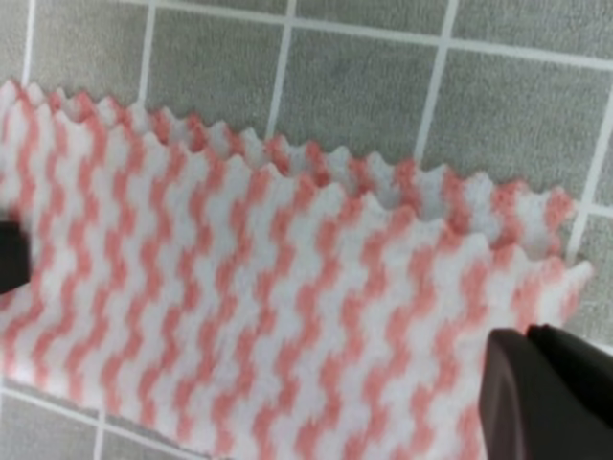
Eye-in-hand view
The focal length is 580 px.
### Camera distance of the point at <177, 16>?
19.3 centimetres.

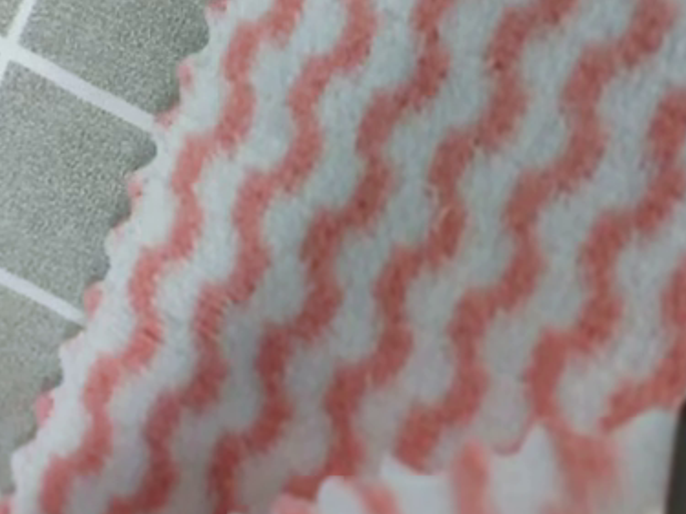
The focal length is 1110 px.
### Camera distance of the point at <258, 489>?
20.1 centimetres.

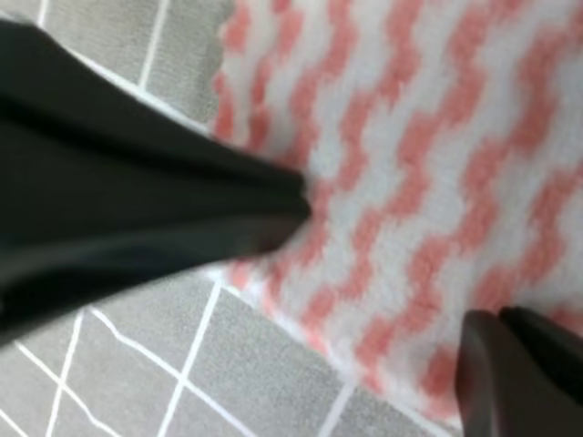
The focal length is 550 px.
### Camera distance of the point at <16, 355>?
24.0 centimetres.

